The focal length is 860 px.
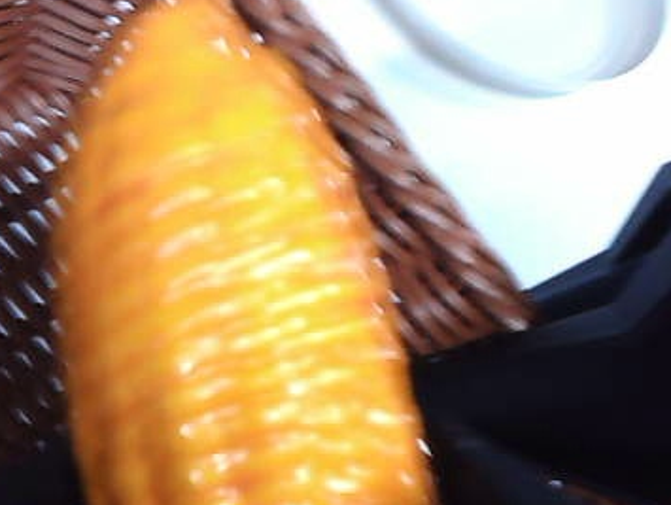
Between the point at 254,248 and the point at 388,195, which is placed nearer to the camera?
the point at 254,248

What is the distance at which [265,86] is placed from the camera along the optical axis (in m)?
0.123

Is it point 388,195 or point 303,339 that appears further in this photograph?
point 388,195

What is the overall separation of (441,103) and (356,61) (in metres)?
0.050

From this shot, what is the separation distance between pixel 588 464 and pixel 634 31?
390 mm

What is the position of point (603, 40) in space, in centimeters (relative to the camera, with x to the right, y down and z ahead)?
(15.2, -12.1, 51.0)

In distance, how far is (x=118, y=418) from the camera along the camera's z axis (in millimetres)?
109

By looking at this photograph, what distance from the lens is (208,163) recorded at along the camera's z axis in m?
0.114

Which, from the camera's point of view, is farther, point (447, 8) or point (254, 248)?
point (447, 8)

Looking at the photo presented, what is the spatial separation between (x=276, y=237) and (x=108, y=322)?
2.5 cm

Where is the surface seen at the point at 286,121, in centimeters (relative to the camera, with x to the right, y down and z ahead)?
(-0.7, -1.8, 12.1)

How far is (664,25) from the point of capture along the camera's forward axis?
511mm

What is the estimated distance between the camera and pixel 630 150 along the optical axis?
49.2cm

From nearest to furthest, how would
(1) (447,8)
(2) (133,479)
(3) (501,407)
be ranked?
(2) (133,479)
(3) (501,407)
(1) (447,8)

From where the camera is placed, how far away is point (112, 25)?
10.27 inches

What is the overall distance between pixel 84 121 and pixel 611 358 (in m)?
0.107

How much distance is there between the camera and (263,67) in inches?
5.03

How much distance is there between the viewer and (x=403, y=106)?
443 mm

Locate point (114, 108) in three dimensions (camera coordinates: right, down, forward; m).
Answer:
(-0.031, -0.020, 0.121)

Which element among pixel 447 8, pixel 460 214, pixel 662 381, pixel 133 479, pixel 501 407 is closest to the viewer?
pixel 133 479

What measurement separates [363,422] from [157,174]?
0.140 feet

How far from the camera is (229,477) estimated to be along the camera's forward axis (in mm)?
105

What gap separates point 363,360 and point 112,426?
3.4 centimetres
